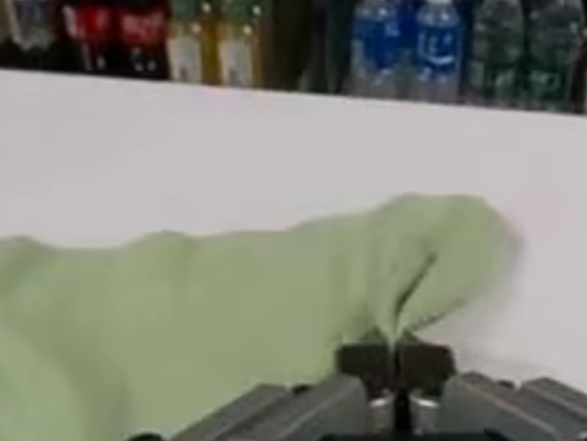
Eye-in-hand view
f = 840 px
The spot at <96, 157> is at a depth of 33 cm.
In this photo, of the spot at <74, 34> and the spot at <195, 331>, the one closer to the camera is the spot at <195, 331>.
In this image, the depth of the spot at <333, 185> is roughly 30 cm.
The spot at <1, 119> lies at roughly 36 cm from the camera.
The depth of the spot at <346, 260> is 27 cm.
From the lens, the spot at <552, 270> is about 26 cm away.
